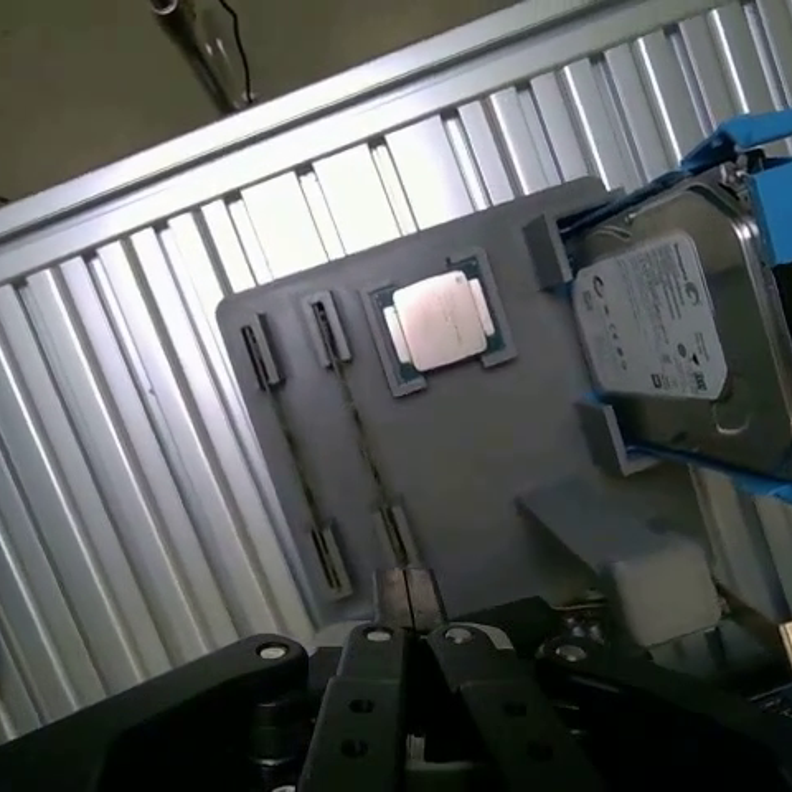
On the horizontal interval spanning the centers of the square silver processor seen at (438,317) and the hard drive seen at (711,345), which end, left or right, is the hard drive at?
right

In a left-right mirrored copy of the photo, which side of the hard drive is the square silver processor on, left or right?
right

